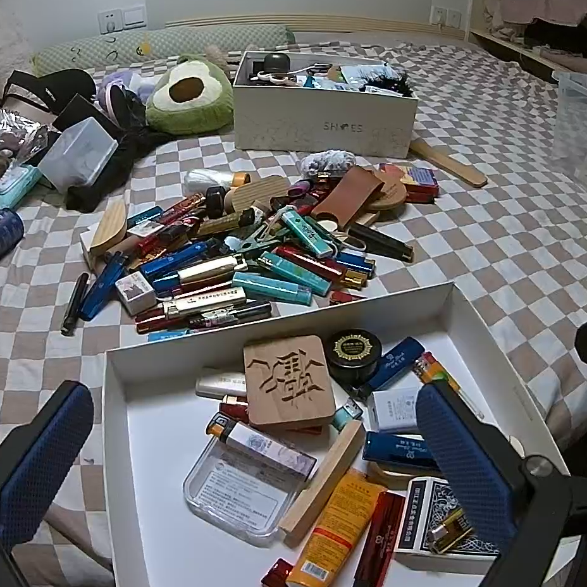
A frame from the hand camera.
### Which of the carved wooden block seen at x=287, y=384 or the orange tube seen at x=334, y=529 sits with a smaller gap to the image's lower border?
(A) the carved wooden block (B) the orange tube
B

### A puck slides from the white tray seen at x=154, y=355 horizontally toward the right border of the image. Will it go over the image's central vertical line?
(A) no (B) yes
B

